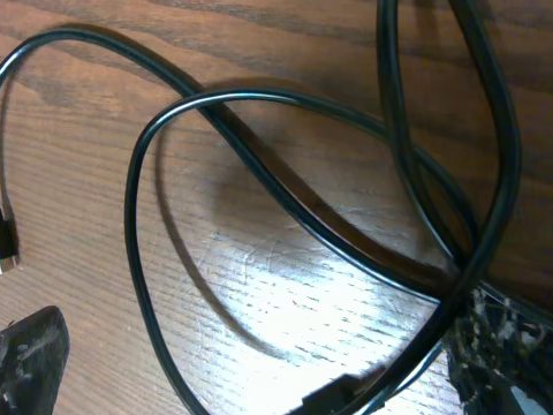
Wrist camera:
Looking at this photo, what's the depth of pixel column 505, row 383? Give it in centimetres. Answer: It's 7.7 centimetres away.
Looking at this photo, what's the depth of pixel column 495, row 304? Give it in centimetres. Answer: It's 10.3 centimetres away.
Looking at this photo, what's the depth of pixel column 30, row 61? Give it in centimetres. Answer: It's 15.4 centimetres away.
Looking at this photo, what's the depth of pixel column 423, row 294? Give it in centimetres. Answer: It's 11.0 centimetres away.
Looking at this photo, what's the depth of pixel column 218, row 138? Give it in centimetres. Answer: It's 12.8 centimetres away.
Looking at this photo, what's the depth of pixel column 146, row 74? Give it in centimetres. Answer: It's 13.4 centimetres away.
